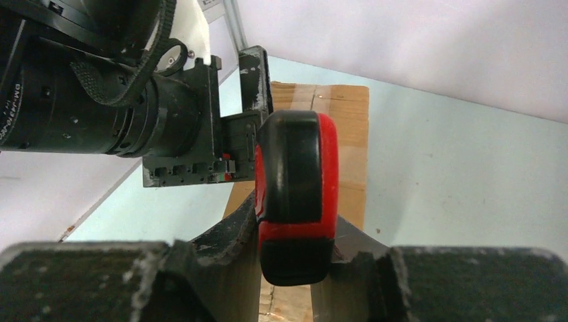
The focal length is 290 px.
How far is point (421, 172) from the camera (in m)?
0.521
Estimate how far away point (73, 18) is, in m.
0.118
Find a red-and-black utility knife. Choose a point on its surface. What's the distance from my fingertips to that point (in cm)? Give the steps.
Where the fingertips would meet: pixel (284, 196), depth ≈ 14.9 cm
Red-and-black utility knife: pixel (297, 186), depth ≈ 7.5 cm
Forward = object depth − fingertip depth = 7.5 − 14.9 = -7.4 cm
Right of the fingertips ≈ 0.4 cm
Down from the fingertips ≈ -1.1 cm
Straight-line distance = √(forward² + right² + down²) = √((-7.4)² + 0.4² + (-1.1)²) = 7.5 cm
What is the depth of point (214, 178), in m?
0.212
